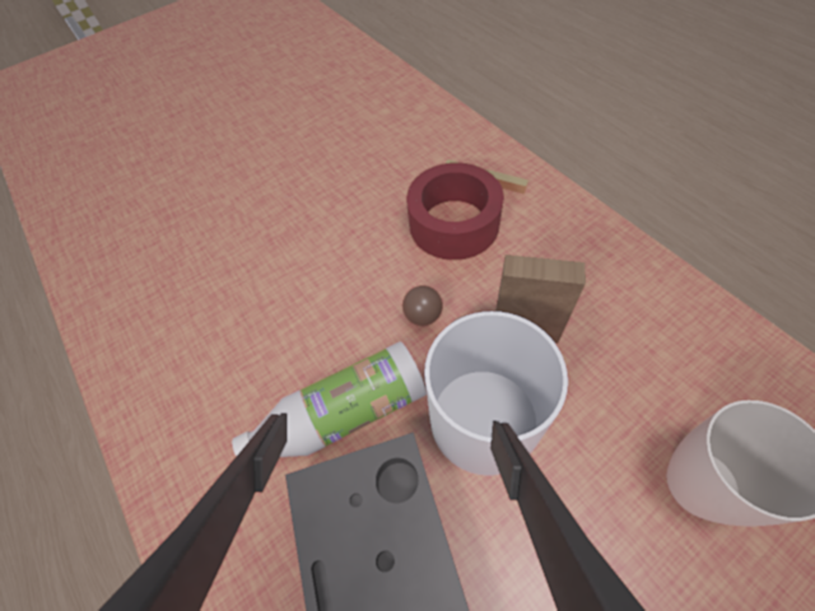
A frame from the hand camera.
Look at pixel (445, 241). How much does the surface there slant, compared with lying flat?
roughly 90°
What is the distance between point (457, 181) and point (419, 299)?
roughly 7.0 inches
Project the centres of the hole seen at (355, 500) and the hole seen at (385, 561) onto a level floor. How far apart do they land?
roughly 1.9 inches
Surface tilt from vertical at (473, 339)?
roughly 0°
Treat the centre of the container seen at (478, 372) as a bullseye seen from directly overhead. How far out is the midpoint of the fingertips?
roughly 4.1 inches
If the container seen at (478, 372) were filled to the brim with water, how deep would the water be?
roughly 4.4 inches
